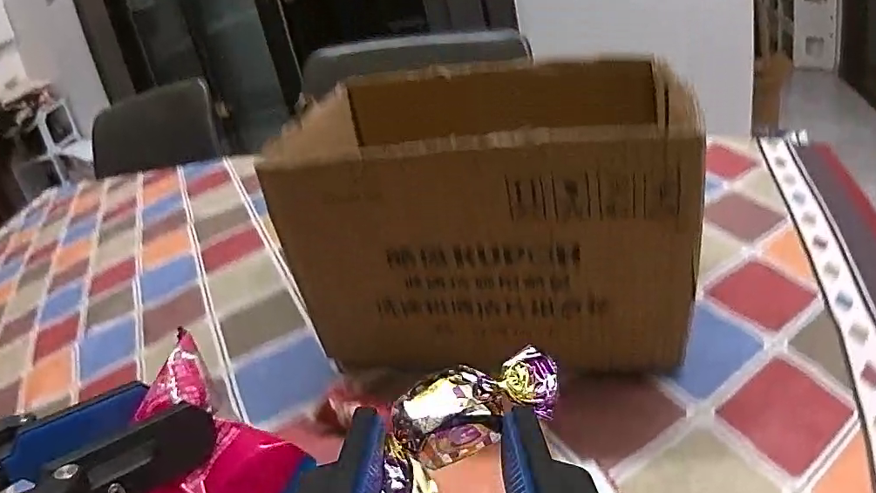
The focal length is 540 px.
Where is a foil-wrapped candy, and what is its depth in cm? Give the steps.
Position in the image: (451, 414)
Opposite edges: (438, 373), (481, 446)
Size in the image = √((481 − 438)² + (446 − 373)²) = 85 px
Actual size ≈ 2.0 cm
Distance from the camera = focal length × actual size / size in the image = 540 × 2.0 / 85 = 12.7 cm
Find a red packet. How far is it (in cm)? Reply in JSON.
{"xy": [253, 465], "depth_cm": 14.4}
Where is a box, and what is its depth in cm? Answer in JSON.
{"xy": [457, 213], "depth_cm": 26.1}
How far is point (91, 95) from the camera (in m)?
1.722
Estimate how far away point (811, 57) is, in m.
2.554
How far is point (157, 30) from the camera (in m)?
1.609
